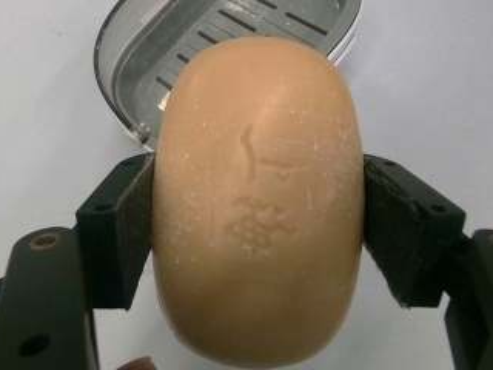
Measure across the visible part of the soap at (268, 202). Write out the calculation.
True span ≈ 5.4 cm
Edge pixels: (153, 202), (362, 202)
Span in the image = 362 − 153 = 209 px
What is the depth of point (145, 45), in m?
0.159
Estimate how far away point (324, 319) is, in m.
0.081
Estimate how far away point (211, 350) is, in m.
0.081
